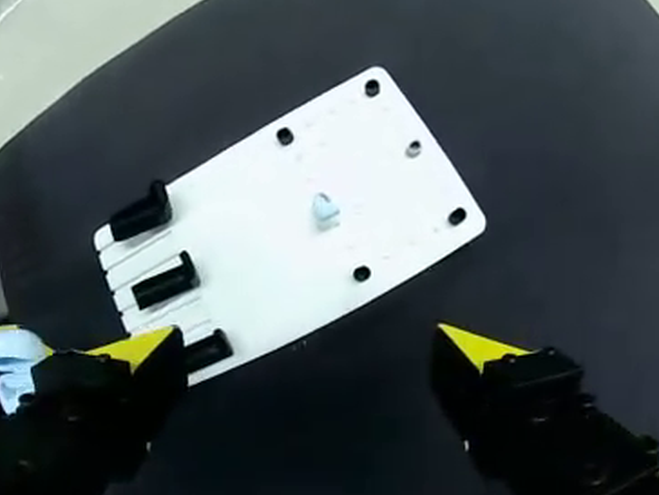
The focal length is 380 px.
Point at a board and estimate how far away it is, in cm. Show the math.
Position in the image: (388, 136)
Endpoints: (231, 147), (333, 321)
Size in the image = sqrt((333 - 231)**2 + (321 - 147)**2) = 202 px
Real size ~ 15.8 cm
Depth = focal length * real size / size in the image = 380 * 15.8 / 202 = 29.7 cm
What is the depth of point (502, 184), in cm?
27.8
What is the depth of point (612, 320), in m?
0.238
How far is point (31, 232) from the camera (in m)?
0.329
